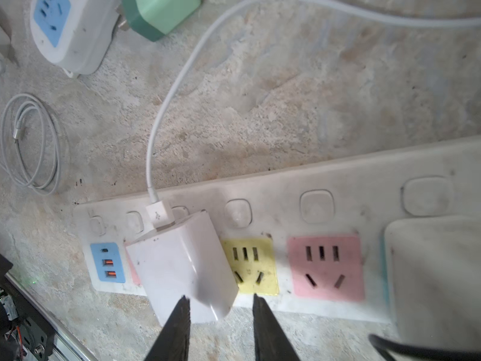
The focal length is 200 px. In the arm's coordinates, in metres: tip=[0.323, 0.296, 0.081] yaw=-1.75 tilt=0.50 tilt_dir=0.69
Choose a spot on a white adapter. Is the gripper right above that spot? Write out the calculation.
White adapter: pixel (72, 25)
Spot straight below the gripper: (245, 269)
Error right in the image ≈ -0.137 m
Error up in the image ≈ 0.157 m
Image right, in the arm's axes = (cos(yaw), sin(yaw)) = (cos(-1.75), sin(-1.75)) = (-0.178, -0.984)
Image up, in the arm's axes = (-sin(yaw), cos(yaw)) = (0.984, -0.178)
Move = error right × image right + error up × image up = -0.137 × (-0.178, -0.984) + 0.157 × (0.984, -0.178) = (0.179, 0.107) m
Goal = tip + move = (0.323, 0.296) + (0.179, 0.107) = (0.502, 0.403) m
Distance to move = √(0.179² + 0.107²) = 0.209 m
Lined up (within 0.02 m)? 0.209 ≥ 0.02, so no
